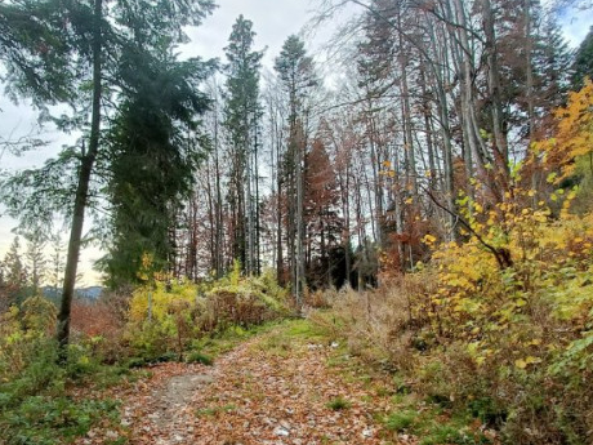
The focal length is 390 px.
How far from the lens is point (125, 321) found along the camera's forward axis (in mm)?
9833

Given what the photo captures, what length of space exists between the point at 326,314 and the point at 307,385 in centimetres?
500

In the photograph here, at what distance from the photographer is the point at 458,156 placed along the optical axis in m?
12.2

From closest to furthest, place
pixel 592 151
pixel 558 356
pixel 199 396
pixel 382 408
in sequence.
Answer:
pixel 558 356, pixel 382 408, pixel 199 396, pixel 592 151

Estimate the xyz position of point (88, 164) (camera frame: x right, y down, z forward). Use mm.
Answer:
(-4118, -1102, 7125)

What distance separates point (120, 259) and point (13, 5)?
17.8 feet

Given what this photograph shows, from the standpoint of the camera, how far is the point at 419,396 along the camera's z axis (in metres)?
4.95

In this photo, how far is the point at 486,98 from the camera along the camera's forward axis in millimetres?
6969

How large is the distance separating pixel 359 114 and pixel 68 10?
6323 mm

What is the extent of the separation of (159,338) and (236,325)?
367cm

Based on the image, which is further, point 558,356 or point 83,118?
point 83,118

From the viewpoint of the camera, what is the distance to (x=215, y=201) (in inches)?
918

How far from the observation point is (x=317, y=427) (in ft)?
14.8

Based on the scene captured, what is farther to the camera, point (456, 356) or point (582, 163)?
point (582, 163)

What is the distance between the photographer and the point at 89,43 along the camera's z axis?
23.3 ft

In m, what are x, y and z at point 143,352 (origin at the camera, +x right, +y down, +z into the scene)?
(-3.41, 2.89, 7.78)

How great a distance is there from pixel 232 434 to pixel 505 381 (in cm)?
304

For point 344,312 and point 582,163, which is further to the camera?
point 582,163

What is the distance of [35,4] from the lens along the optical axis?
17.6 ft

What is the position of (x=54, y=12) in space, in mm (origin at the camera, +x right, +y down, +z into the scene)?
(-3920, -3316, 6023)

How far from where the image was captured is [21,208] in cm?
707

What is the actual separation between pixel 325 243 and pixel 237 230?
5.59 metres

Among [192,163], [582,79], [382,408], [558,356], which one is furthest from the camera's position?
[582,79]
